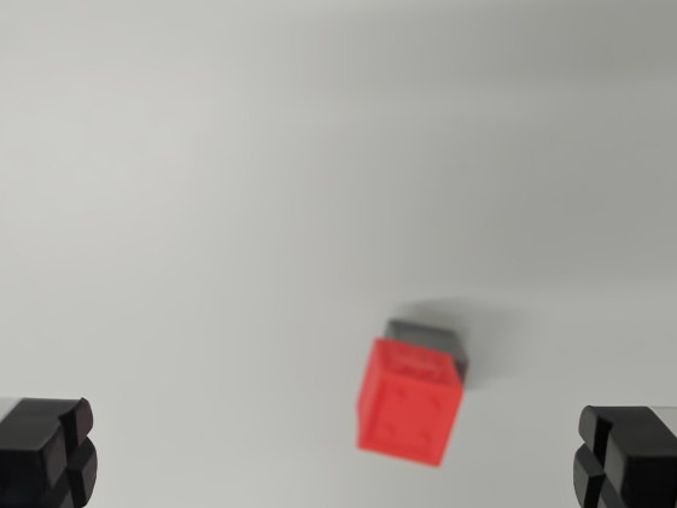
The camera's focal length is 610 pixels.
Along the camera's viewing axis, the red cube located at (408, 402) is 0.37 m out.
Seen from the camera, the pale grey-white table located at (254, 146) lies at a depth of 0.43 m.
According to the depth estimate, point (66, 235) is 0.45 m from the camera.
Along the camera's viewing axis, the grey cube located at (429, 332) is 0.46 m out.
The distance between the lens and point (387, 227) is 0.45 m.
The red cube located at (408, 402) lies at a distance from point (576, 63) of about 0.25 m.
